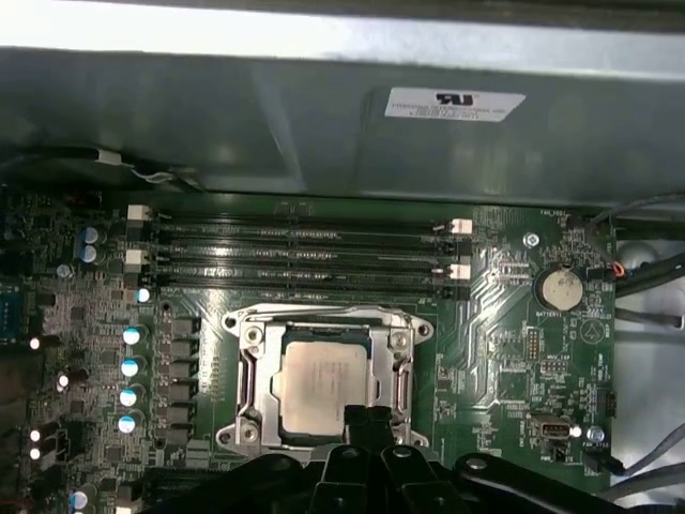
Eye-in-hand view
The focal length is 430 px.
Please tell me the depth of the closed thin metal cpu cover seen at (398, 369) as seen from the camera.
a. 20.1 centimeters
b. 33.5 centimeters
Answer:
a.
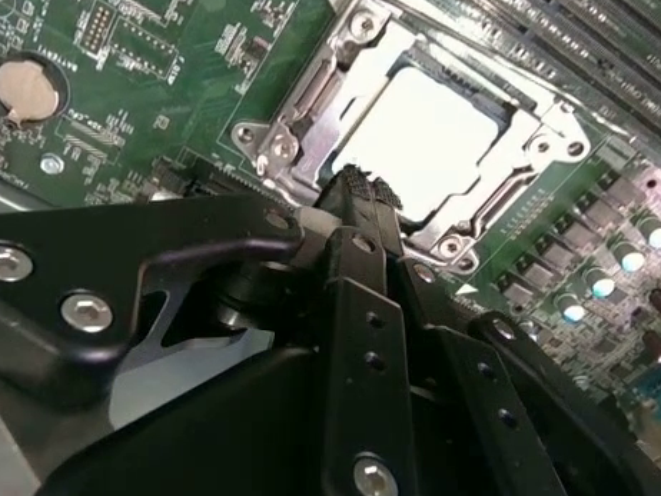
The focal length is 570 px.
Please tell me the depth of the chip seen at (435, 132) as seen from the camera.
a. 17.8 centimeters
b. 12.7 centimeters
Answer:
a.
